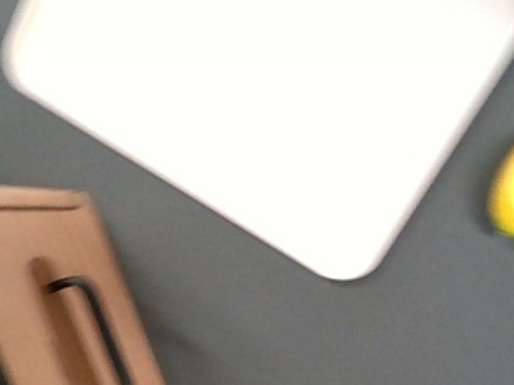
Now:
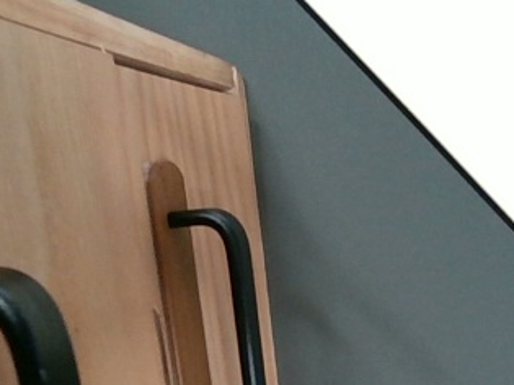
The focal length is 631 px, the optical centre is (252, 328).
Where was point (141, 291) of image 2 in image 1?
[37, 328]
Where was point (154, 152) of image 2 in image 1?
[32, 253]
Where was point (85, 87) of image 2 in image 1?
out of view
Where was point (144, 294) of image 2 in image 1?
[40, 330]
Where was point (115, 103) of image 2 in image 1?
[0, 231]
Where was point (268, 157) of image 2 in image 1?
[119, 243]
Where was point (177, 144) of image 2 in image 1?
[47, 246]
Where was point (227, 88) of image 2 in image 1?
[79, 206]
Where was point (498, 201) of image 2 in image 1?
[261, 233]
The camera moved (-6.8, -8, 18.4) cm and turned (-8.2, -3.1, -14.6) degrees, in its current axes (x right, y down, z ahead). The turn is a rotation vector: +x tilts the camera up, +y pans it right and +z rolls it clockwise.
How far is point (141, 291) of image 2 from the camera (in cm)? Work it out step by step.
Match in image 1: (37, 328)
Lens distortion: small
With the camera's turn undone = (37, 328) rotated by (8.2, 3.1, 14.6) degrees = (89, 189)
Parallax in y = 189 − 291 = -102 px
Pixels from centre = 189 − 328 = -139 px
Depth = (focal length × move down − pixels from centre × move ahead) ÷ parallax = (631 × (-8) − (-139) × 18.4) ÷ (-102) = (-5048 − (-2557.6)) ÷ (-102) = -2490.4 ÷ (-102) = 24.4 cm
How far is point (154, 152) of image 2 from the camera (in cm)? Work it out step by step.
Match in image 1: (32, 253)
Lens distortion: small
With the camera's turn undone = (32, 253) rotated by (8.2, 3.1, 14.6) degrees = (100, 112)
Parallax in x = 100 − 154 = -54 px
Pixels from centre = 100 − 252 = -152 px
Depth = (focal length × move right − pixels from centre × move ahead) ÷ parallax = (631 × (-6.8) − (-152) × 18.4) ÷ (-54) = (-4290.8 − (-2796.8)) ÷ (-54) = -1494 ÷ (-54) = 27.7 cm
